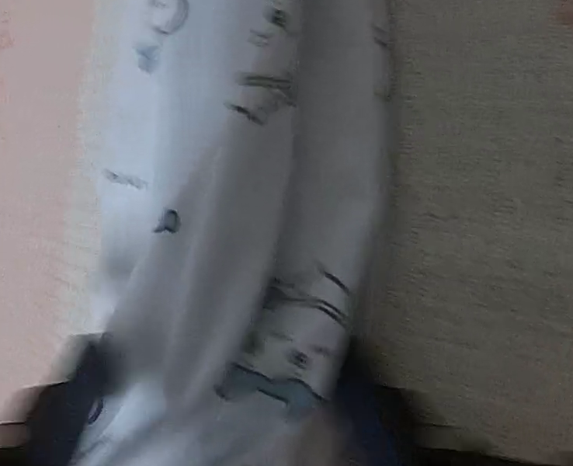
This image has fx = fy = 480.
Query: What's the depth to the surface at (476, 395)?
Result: 9.9 cm or so.
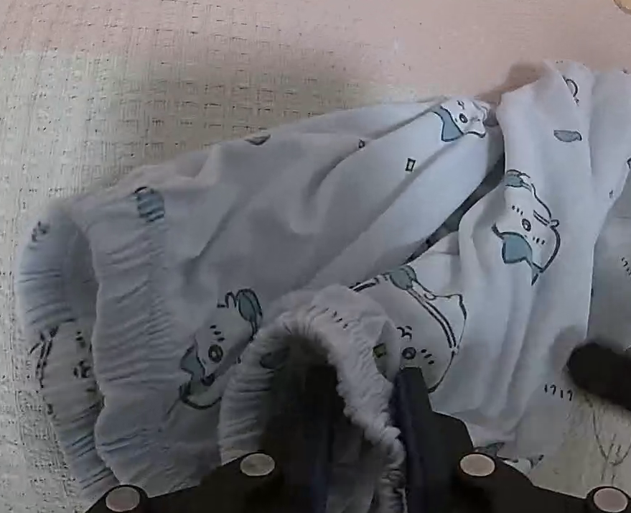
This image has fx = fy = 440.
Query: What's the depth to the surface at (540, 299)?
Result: 14.6 cm or so.
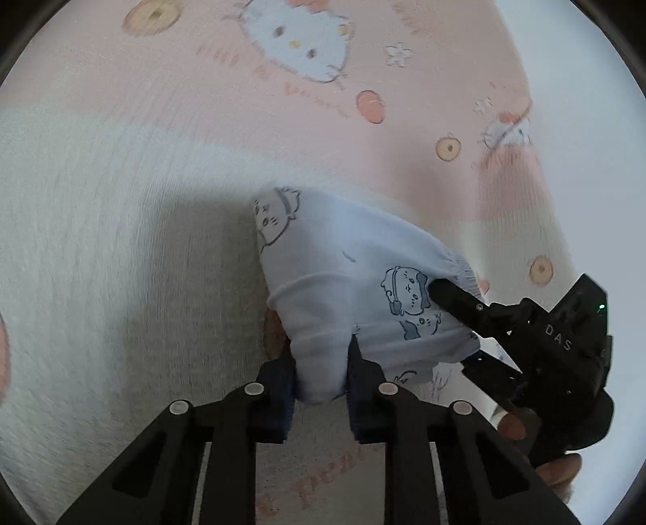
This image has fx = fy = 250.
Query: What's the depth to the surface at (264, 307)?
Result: 15.2 cm or so.
